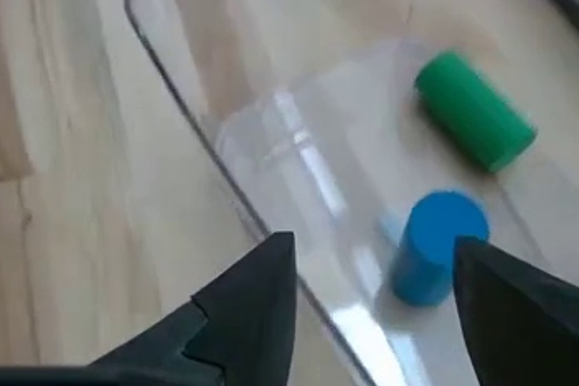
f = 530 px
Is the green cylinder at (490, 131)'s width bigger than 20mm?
yep

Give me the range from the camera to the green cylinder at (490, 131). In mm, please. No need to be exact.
about 259mm

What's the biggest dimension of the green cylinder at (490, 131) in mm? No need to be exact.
about 64mm

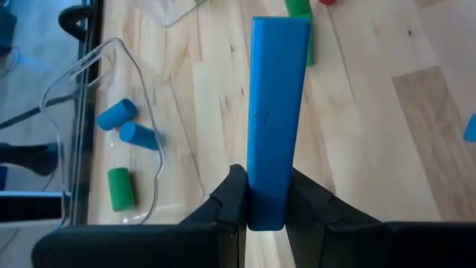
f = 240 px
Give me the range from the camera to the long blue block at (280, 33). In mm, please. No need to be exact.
about 65mm

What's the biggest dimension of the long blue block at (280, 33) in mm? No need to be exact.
about 71mm

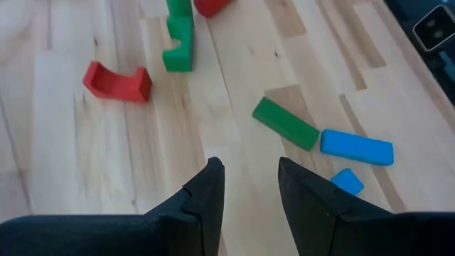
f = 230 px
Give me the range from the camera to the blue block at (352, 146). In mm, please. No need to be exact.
about 246mm

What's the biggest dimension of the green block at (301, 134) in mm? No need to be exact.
about 74mm

